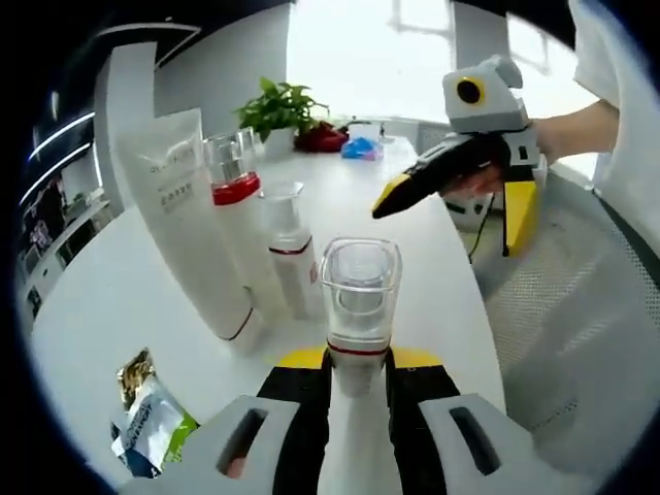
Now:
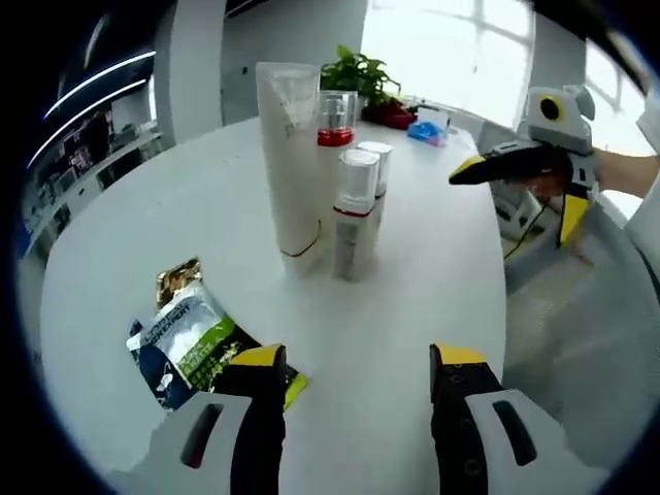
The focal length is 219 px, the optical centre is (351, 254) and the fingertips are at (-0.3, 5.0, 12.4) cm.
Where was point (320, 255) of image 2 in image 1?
[262, 324]
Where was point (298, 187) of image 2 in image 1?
[203, 260]
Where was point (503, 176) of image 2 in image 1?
[437, 188]
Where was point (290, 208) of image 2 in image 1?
[204, 289]
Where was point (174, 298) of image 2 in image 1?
[137, 397]
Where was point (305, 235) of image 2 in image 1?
[236, 315]
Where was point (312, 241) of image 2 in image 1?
[248, 315]
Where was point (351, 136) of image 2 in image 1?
[258, 181]
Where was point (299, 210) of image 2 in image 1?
[216, 287]
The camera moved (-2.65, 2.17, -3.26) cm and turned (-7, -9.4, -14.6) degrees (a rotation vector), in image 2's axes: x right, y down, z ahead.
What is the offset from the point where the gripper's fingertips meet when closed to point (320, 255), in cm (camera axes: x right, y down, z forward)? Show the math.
Match in image 1: (262, 324)
Lens distortion: too large to triangulate
Depth by eye ≈ 22.4 cm
Right of the camera = (x − centre x) × depth ÷ focal length = (320 − 351) × 22.4 ÷ 219 = -3.2 cm
Down from the camera = (y − centre y) × depth ÷ focal length = (255 − 254) × 22.4 ÷ 219 = 0.1 cm
Offset = (right, down, depth) − fingertips = (-3.2, 0.1, 22.4) − (-0.3, 5.0, 12.4) = (-2.9, -4.9, 10.0) cm
Between the fingers? no
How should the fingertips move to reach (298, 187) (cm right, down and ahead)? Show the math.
Match in image 1: (203, 260)
Lens distortion: too large to triangulate
Depth by eye ≈ 15.1 cm
Right of the camera ≈ -3.8 cm
Down from the camera ≈ -4.9 cm
Offset = (right, down, depth) − fingertips = (-3.8, -4.9, 15.1) − (-0.3, 5.0, 12.4) = (-3.5, -9.9, 2.7) cm
Between the fingers? no
